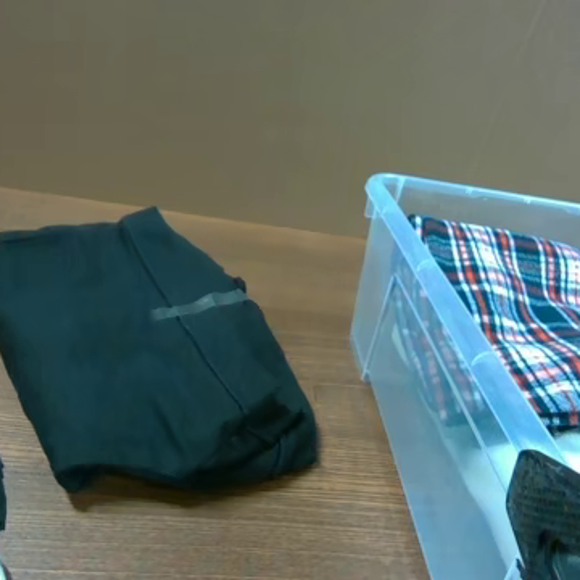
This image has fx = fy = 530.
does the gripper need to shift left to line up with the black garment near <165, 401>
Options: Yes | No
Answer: Yes
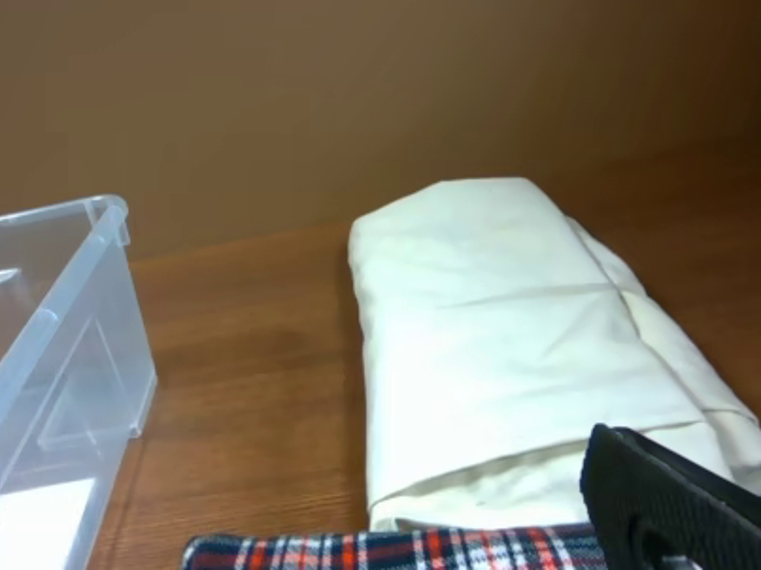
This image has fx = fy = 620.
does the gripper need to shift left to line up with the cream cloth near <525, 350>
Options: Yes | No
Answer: No
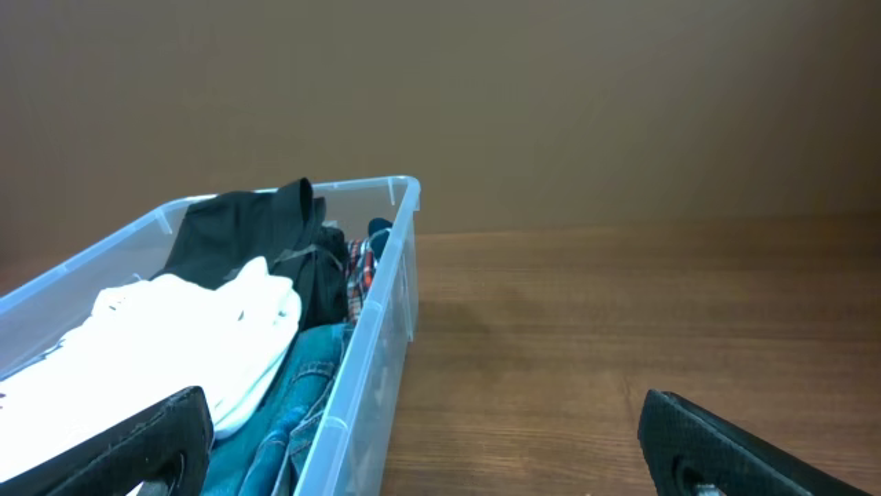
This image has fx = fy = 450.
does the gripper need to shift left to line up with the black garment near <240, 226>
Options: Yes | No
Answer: Yes
